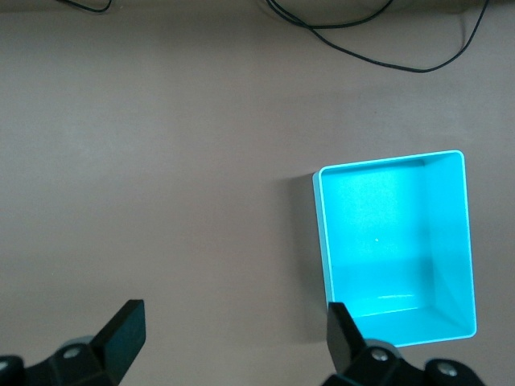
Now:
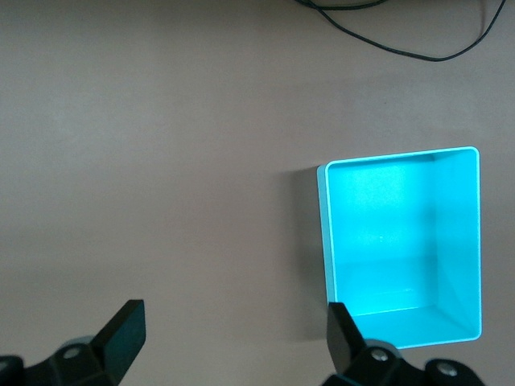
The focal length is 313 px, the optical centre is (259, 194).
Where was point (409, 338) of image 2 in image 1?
[407, 337]
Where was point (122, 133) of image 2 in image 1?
[129, 145]
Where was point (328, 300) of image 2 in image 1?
[328, 302]
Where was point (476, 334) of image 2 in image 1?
[472, 332]
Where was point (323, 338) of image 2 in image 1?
[324, 340]
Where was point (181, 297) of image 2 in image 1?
[185, 301]
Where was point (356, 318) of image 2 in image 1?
[356, 319]
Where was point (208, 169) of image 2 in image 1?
[210, 177]
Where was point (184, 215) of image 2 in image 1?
[188, 222]
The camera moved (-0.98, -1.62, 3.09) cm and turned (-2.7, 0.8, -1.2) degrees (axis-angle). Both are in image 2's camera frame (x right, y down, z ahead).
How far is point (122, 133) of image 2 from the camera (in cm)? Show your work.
Match in image 1: (129, 145)
Lens distortion: small
With the camera's turn undone = (129, 145) rotated by (2.7, -0.8, 1.2) degrees = (124, 127)
Parallax in y = 127 - 133 = -6 px, too small to triangulate
Depth ~ 54.5 cm
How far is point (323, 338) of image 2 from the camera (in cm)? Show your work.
Match in image 1: (324, 340)
Lens distortion: small
With the camera's turn undone = (324, 340) rotated by (2.7, -0.8, 1.2) degrees = (315, 323)
Parallax in y = 323 - 338 = -15 px
Pixels from centre = 323 - 194 = 129 px
Depth = (focal length * move down - pixels from centre * move ahead) / parallax = (313 * (-1.62) - 129 * 3.09) / (-15) = (-507.06 - 398.61) / (-15) = -905.67 / (-15) = 60.4 cm
